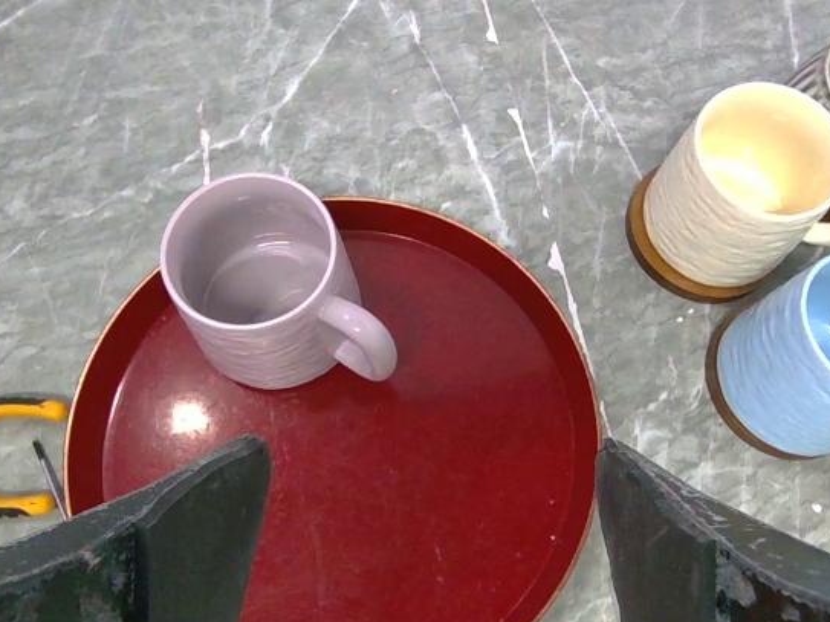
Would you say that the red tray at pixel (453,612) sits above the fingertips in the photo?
no
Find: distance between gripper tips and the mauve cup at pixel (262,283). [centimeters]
30.6 cm
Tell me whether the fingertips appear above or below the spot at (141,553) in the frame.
above
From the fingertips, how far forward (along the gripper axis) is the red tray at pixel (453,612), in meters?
0.048 m
